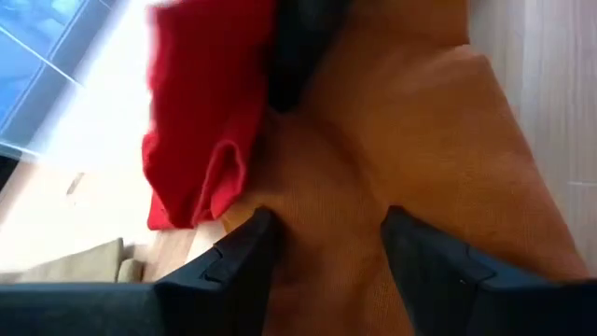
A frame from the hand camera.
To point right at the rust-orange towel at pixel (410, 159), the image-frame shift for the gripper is up.
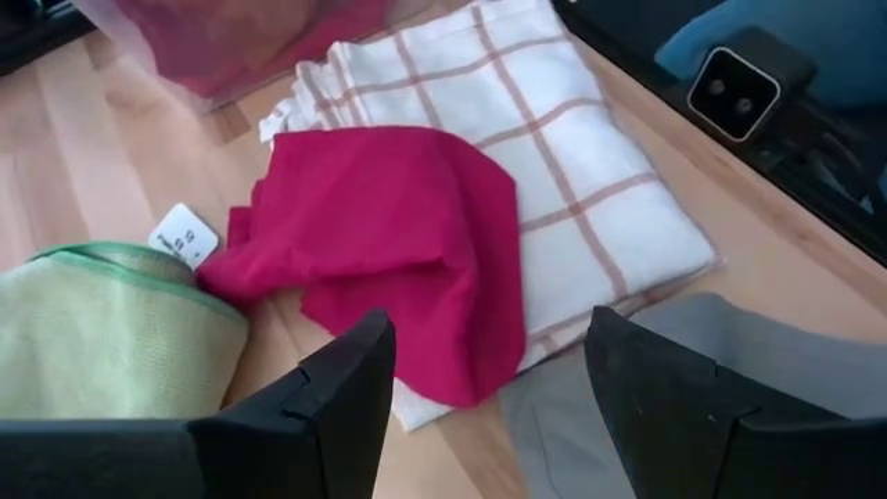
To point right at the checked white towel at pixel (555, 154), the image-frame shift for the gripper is up.
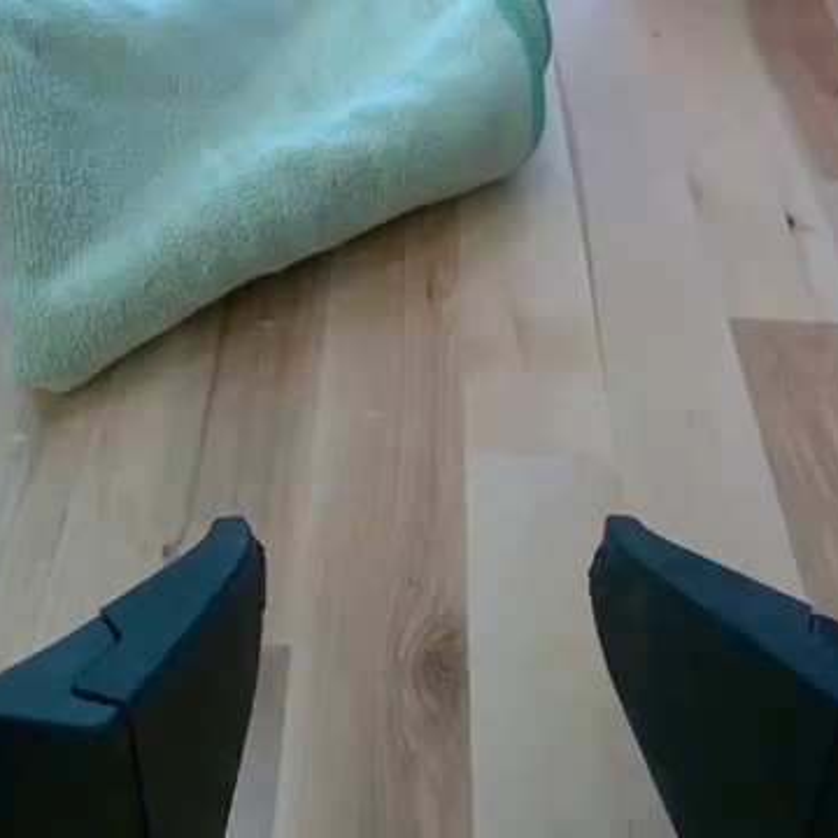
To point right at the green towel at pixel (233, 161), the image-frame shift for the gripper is up.
